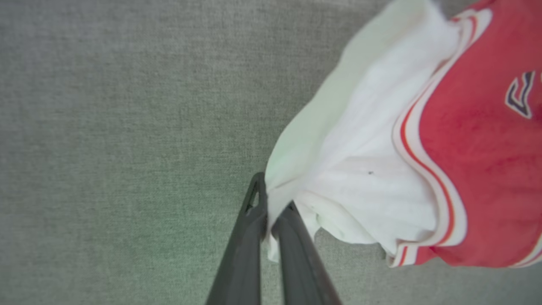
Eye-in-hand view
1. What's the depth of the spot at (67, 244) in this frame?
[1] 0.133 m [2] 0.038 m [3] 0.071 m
[1] 0.133 m
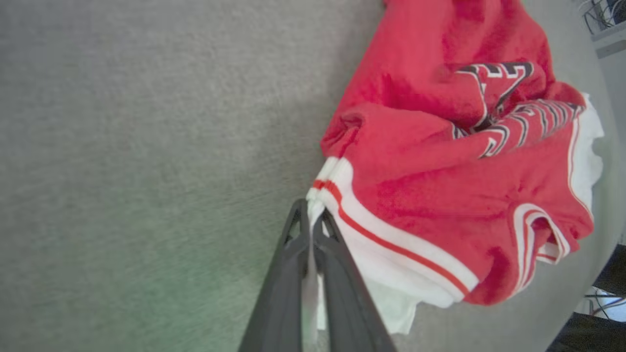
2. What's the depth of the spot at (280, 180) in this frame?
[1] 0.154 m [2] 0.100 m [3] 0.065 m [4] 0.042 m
[1] 0.154 m
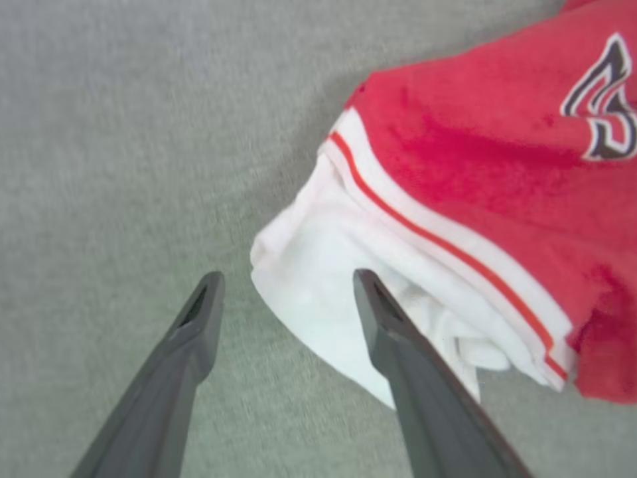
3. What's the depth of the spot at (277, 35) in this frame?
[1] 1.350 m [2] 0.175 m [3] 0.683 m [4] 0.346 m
[2] 0.175 m
